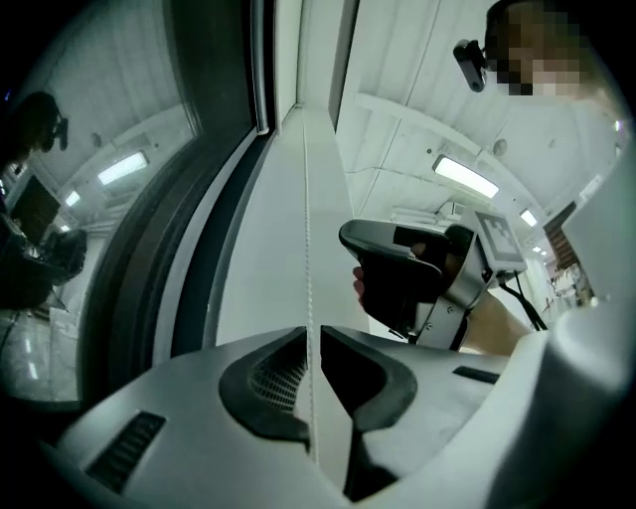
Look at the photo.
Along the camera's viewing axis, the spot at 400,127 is 1041 millimetres out.
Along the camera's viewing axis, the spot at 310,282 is 232 millimetres out.
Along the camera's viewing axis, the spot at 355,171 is 1501 millimetres out.
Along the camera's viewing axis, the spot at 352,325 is 209 millimetres out.
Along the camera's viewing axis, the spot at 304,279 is 238 millimetres out.
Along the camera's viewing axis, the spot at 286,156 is 395 millimetres out.
